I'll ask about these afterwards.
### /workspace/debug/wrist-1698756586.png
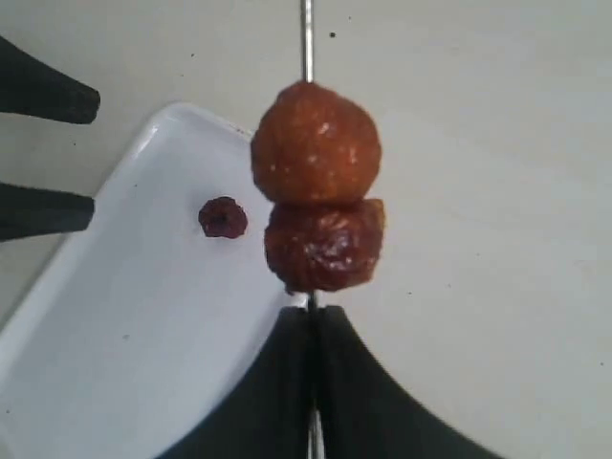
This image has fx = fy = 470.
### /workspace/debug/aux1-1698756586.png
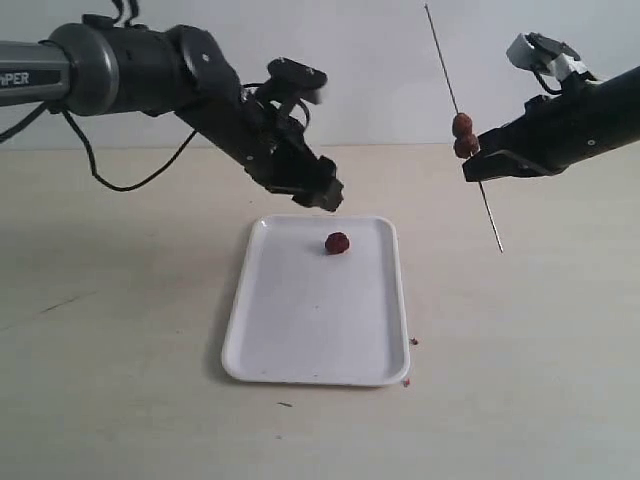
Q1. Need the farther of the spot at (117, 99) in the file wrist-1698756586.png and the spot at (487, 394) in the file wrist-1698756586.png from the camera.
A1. The spot at (117, 99) in the file wrist-1698756586.png

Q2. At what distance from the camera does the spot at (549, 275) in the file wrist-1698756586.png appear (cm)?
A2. Approx. 22.9 cm

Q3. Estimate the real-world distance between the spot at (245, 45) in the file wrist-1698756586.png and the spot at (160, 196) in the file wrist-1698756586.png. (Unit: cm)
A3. Approx. 13.4 cm

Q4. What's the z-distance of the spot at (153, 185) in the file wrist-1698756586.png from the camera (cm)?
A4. Approx. 34.6 cm

